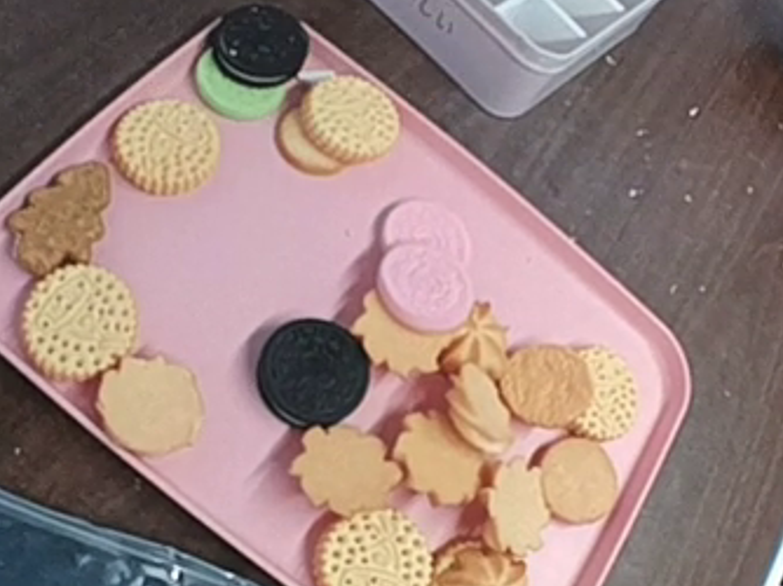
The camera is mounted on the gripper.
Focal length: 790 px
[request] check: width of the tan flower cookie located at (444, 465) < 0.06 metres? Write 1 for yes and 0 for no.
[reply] 1
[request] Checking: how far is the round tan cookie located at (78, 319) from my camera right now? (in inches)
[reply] About 11.4 inches from the camera.
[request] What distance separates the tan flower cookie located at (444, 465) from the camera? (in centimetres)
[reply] Looks like 32.2 centimetres.
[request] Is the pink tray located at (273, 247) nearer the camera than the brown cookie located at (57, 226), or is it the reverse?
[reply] The brown cookie is the nearer one.
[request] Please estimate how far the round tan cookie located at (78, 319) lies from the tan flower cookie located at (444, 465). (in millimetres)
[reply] Roughly 158 millimetres in a straight line.
